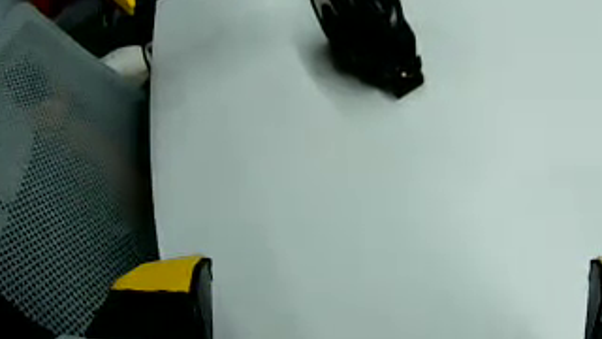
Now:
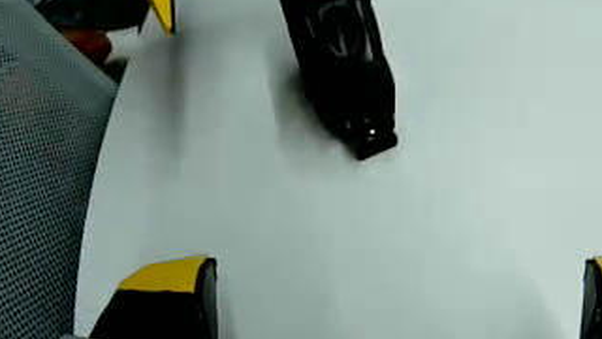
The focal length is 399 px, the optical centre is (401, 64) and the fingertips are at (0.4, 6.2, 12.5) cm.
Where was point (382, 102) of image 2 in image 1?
[408, 52]
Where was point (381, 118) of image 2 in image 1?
[409, 64]
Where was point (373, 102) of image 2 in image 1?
[404, 50]
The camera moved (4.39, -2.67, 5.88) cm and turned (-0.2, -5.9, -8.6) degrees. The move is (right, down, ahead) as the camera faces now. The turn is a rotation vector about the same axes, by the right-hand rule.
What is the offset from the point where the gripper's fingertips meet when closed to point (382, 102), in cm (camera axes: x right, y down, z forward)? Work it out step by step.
Same point in image 1: (408, 52)
Lens distortion: small
Without the rotation = (408, 52) rotated by (0.2, 5.9, 8.6) degrees = (451, 55)
Shift in x = 451 - 382 = 69 px
Pixels from centre = 451 - 401 = 50 px
Depth = (focal length * move right - pixels from centre * move ahead) / shift = (399 * 4.39 - 50 * 5.88) / 69 = (1751.61 - 294) / 69 = 1457.61 / 69 = 21.1 cm
Right of the camera = (x - centre x) * depth / focal length = (382 - 401) * 21.1 / 399 = -1.0 cm
Down from the camera = (y - centre y) * depth / focal length = (102 - 64) * 21.1 / 399 = 2.0 cm
From the fingertips = (right, down, depth) - fingertips = (-1.0, 2.0, 21.1) - (0.4, 6.2, 12.5) = (-1.4, -4.2, 8.6) cm
Between the fingers? no
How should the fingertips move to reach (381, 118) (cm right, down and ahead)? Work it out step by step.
Same point in image 1: (409, 64)
Lens distortion: small
Without the rotation = (409, 64) rotated by (0.2, 5.9, 8.6) degrees = (450, 67)
Shift in x = 450 - 381 = 69 px
Pixels from centre = 450 - 401 = 49 px
Depth = (focal length * move right - pixels from centre * move ahead) / shift = (399 * 4.39 - 49 * 5.88) / 69 = (1751.61 - 288.12) / 69 = 1463.49 / 69 = 21.2 cm
Right of the camera = (x - centre x) * depth / focal length = (381 - 401) * 21.2 / 399 = -1.1 cm
Down from the camera = (y - centre y) * depth / focal length = (118 - 64) * 21.2 / 399 = 2.9 cm
From the fingertips = (right, down, depth) - fingertips = (-1.1, 2.9, 21.2) - (0.4, 6.2, 12.5) = (-1.5, -3.3, 8.7) cm
Between the fingers? no
